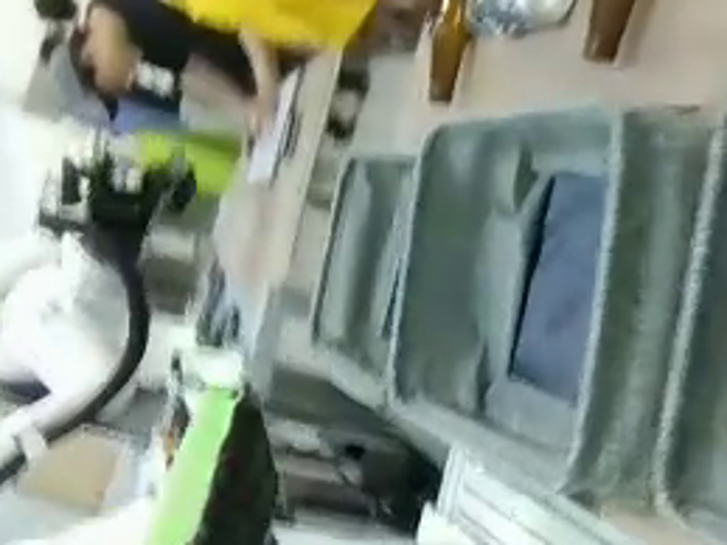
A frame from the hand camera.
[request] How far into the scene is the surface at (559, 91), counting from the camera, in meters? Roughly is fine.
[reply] approx. 0.83 meters
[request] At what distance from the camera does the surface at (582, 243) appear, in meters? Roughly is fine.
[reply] approx. 0.72 meters
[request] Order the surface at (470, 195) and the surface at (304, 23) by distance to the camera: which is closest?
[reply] the surface at (470, 195)
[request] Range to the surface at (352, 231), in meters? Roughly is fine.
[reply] approx. 1.13 meters
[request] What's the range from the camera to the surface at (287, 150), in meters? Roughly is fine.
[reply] approx. 2.78 meters
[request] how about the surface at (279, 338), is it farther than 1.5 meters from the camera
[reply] yes
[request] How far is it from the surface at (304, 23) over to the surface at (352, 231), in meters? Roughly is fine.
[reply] approx. 1.79 meters
